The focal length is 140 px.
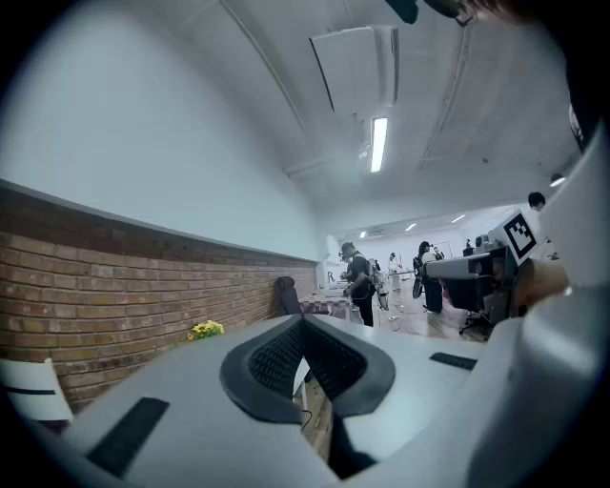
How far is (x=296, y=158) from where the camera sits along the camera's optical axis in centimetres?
212.5

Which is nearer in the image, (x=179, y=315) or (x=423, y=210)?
(x=179, y=315)

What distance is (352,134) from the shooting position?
1.859 metres

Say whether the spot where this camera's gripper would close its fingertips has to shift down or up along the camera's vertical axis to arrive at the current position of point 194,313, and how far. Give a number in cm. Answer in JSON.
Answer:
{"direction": "down", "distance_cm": 36.4}

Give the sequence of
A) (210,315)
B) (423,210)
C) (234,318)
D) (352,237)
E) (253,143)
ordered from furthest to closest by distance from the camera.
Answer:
(352,237)
(423,210)
(253,143)
(234,318)
(210,315)

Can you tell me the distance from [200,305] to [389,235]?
505.6cm

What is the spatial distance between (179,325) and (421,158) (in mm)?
4298

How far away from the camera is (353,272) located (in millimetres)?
2112

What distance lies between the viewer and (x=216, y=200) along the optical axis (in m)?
0.852

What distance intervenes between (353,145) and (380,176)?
1323 mm

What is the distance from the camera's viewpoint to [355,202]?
3.294m

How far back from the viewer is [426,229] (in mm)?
3862

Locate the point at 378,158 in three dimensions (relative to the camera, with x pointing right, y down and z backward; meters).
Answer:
(1.327, -1.468, -2.058)

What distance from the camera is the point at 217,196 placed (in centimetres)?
86.0

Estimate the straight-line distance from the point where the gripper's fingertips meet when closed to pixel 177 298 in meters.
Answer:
0.903

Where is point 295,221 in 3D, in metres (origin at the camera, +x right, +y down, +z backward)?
(-0.080, -0.363, -2.235)

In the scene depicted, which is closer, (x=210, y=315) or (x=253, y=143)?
(x=210, y=315)

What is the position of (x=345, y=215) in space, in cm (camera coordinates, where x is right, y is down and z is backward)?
(107.9, -69.8, -335.5)

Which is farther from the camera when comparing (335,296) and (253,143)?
(335,296)

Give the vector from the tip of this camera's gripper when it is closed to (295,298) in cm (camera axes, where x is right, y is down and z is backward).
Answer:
(-7.3, 65.1, -168.2)

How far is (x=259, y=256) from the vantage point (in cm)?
145.0

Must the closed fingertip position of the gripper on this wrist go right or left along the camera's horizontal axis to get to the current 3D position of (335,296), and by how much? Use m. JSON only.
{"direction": "right", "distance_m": 0.512}

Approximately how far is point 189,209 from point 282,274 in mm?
1390

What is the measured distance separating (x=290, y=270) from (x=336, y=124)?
227.8cm

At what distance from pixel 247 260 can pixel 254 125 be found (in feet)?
5.148

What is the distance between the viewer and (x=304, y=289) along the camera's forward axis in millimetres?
2508

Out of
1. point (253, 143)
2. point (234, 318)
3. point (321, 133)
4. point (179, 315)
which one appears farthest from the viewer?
point (321, 133)
